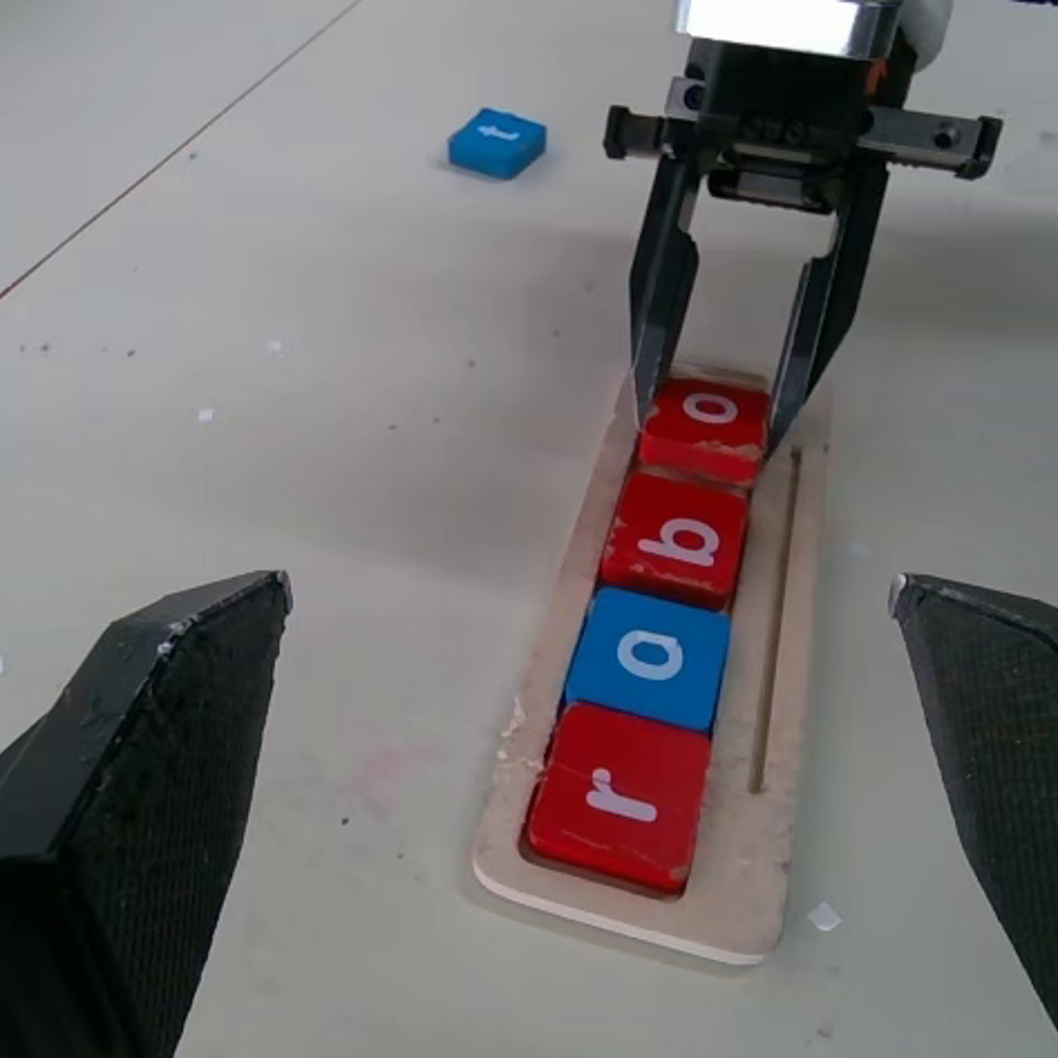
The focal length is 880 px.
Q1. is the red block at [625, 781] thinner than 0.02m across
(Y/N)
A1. N.

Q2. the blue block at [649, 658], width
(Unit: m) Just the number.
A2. 0.031

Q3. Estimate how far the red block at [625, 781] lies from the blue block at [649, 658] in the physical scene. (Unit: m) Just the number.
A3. 0.029

